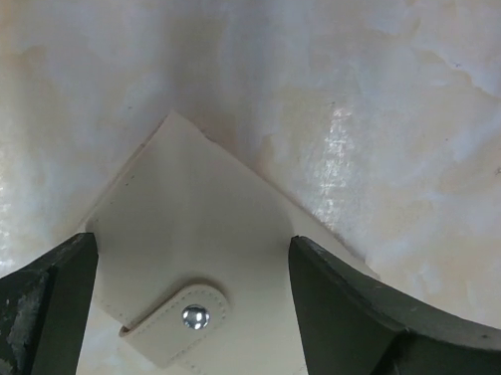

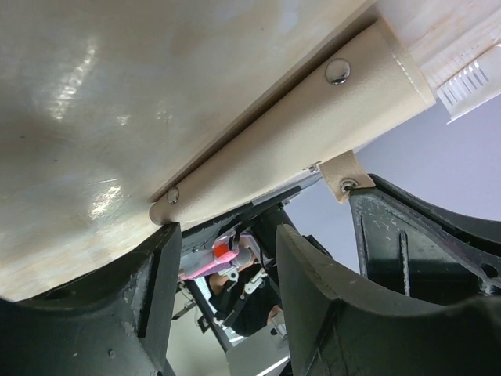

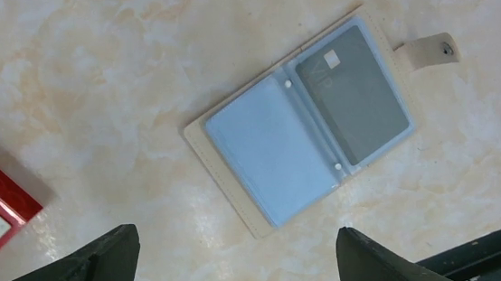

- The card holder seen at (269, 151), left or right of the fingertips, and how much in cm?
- right: 2.5 cm
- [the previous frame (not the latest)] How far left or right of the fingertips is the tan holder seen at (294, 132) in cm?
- right: 2.4 cm
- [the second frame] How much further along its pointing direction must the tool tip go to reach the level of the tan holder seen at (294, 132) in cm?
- 0.9 cm
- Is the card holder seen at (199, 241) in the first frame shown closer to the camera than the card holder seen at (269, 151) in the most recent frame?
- yep
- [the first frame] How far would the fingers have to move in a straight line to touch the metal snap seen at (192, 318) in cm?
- 2.8 cm
